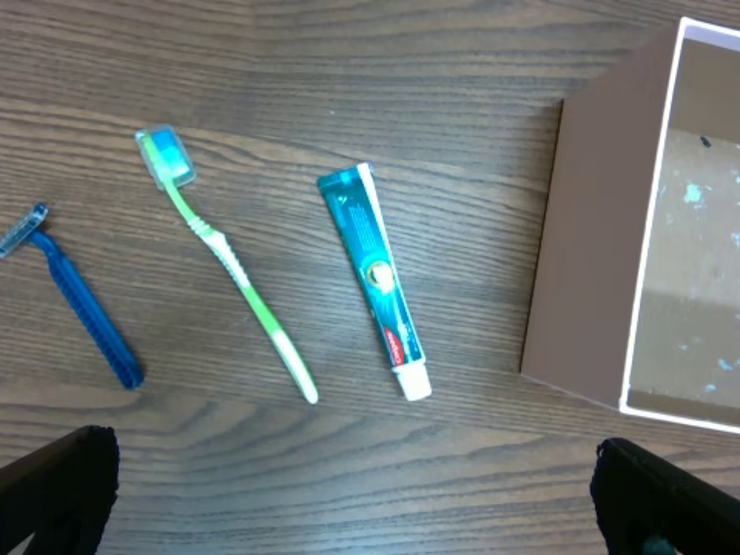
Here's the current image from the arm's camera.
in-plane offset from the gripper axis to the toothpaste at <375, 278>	14 millimeters to the right / 57 millimeters down
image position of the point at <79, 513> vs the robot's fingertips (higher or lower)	lower
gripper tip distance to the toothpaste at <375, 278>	203 millimeters
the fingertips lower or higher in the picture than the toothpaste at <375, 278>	lower
